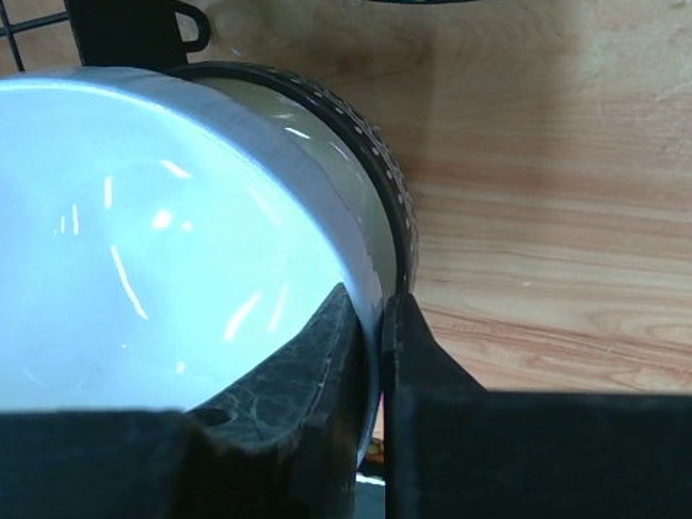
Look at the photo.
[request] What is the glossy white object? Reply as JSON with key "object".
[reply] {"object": "bowl"}
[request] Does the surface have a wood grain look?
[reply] Yes, it does.
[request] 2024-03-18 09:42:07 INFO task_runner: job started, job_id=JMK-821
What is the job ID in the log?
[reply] JMK-821
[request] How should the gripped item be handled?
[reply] Grip the rim gently, lift slowly.
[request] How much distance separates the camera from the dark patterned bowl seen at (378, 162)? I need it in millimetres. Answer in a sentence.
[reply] That's 170 millimetres.
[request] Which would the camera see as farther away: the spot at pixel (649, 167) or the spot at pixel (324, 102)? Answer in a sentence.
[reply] The spot at pixel (649, 167) is further away.
